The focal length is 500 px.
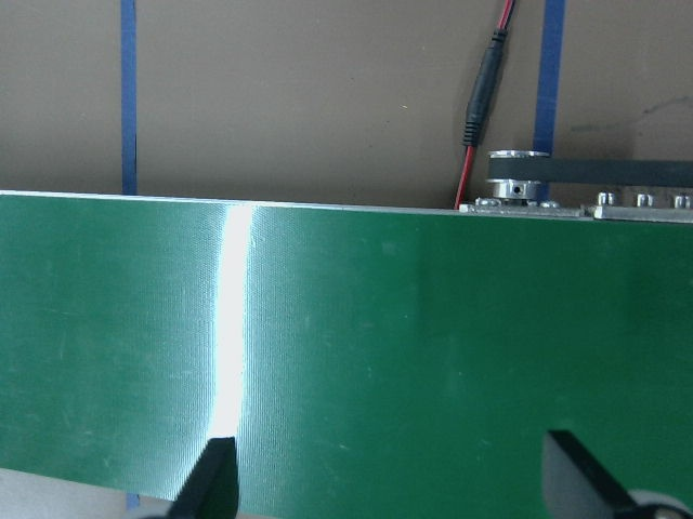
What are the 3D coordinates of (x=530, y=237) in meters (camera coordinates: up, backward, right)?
(0.008, -0.206, 0.073)

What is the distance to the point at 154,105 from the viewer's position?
0.999ft

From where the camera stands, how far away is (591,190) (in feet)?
0.853

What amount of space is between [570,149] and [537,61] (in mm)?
49

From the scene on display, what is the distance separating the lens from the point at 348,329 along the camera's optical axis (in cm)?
23.0

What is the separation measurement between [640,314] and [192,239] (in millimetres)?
200

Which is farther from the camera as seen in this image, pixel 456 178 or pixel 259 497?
pixel 456 178

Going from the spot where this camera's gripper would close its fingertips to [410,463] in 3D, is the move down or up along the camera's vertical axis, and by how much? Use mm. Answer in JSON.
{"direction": "down", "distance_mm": 35}

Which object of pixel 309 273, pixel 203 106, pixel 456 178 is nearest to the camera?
pixel 309 273

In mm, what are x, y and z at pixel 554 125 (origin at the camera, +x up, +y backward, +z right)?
(68, -261, 105)

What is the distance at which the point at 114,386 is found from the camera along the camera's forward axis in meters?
0.256

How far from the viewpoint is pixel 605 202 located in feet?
0.668

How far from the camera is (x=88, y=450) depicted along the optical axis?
262 mm

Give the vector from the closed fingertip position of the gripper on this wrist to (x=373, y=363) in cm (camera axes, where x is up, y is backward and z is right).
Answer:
(1.1, -6.9, -0.2)

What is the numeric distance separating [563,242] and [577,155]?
7.9cm

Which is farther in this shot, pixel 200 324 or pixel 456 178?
pixel 456 178

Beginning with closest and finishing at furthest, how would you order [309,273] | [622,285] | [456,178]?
[622,285] → [309,273] → [456,178]

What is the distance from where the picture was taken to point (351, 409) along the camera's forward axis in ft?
0.765

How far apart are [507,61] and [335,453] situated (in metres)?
0.217

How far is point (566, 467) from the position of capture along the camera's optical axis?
5.06 inches

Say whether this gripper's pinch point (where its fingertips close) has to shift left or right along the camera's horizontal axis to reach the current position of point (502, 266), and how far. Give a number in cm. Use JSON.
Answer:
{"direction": "right", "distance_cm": 5.2}

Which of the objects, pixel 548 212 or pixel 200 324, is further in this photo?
pixel 200 324

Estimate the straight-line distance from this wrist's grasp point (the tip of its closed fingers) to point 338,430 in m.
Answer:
0.081

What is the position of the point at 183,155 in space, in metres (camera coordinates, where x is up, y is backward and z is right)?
(0.062, -0.304, -0.103)

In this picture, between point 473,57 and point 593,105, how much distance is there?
0.066m

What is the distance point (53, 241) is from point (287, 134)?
0.444 ft

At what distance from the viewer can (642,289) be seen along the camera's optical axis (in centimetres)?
20.2
